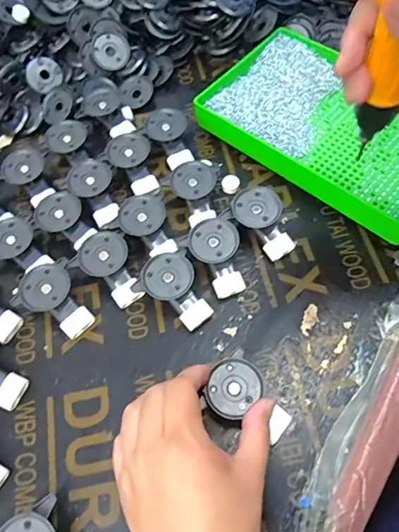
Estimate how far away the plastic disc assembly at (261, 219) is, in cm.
39.1
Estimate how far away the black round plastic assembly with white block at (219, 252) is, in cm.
37.8
